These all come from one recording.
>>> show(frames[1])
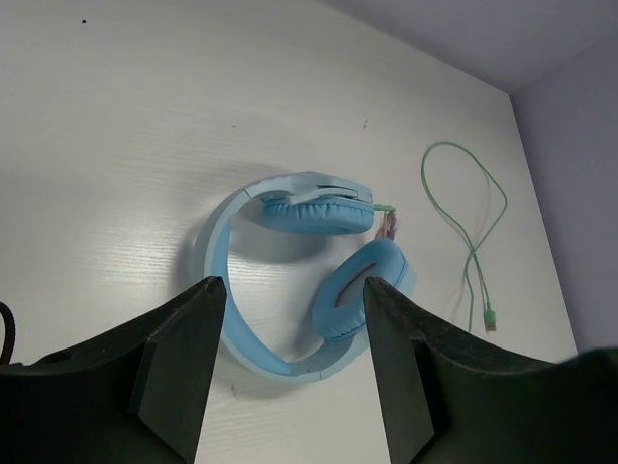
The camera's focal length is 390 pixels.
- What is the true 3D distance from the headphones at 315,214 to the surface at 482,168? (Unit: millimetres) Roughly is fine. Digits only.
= 466
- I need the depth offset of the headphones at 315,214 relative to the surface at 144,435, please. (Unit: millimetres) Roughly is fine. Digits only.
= 271
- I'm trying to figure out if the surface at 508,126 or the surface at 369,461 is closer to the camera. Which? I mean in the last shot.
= surface at 369,461
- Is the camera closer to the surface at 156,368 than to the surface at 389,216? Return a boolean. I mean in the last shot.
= True
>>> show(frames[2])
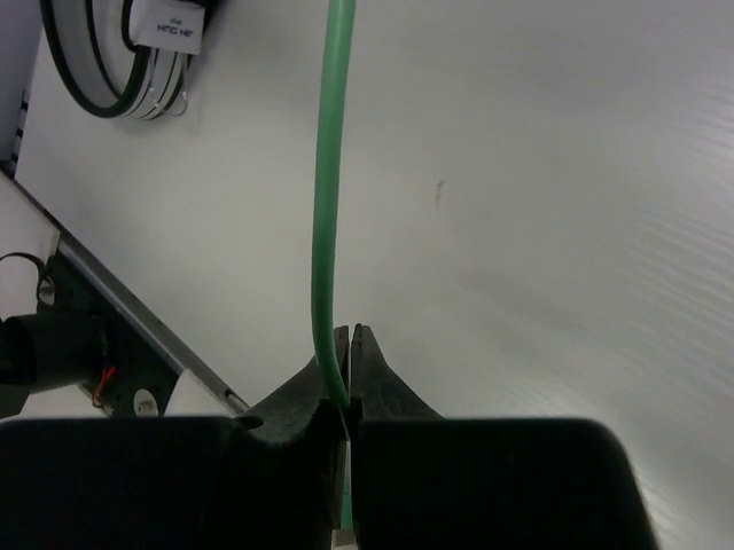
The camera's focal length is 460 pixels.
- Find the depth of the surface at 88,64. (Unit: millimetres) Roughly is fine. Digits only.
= 343
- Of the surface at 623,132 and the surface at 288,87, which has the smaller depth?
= surface at 623,132
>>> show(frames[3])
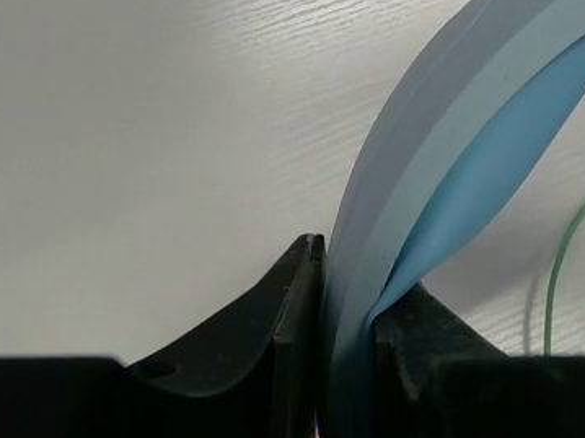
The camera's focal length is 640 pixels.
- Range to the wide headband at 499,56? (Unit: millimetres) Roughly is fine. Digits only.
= 89
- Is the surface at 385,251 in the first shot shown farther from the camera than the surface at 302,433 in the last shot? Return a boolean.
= True
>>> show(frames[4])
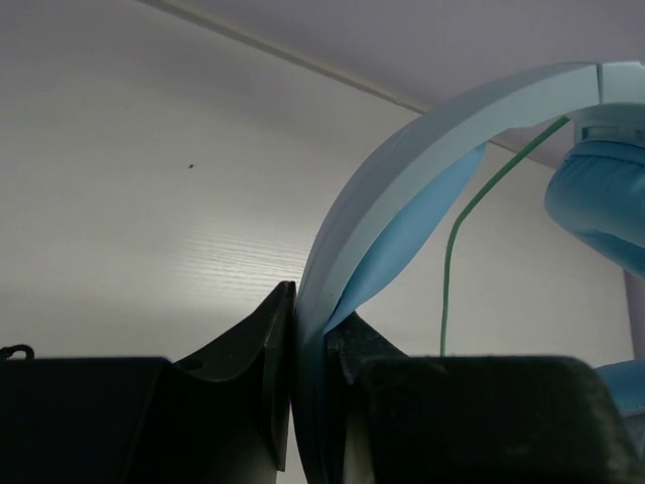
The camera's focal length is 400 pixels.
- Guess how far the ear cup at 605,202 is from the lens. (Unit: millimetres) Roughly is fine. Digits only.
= 120
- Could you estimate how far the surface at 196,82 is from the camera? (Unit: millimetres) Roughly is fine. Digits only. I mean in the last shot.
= 418
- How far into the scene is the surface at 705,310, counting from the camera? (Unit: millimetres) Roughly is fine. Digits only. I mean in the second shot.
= 174
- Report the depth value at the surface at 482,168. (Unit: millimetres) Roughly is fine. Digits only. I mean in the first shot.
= 692
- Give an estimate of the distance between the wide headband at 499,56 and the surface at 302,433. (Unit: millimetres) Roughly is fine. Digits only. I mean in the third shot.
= 65
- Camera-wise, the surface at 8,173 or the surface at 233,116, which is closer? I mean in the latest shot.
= surface at 8,173
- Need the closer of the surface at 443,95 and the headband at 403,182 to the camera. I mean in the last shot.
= headband at 403,182
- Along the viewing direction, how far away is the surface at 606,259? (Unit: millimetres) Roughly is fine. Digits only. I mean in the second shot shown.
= 191
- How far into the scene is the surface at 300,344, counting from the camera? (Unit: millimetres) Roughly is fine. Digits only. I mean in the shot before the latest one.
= 96
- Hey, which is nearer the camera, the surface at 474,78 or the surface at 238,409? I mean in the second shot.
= surface at 474,78
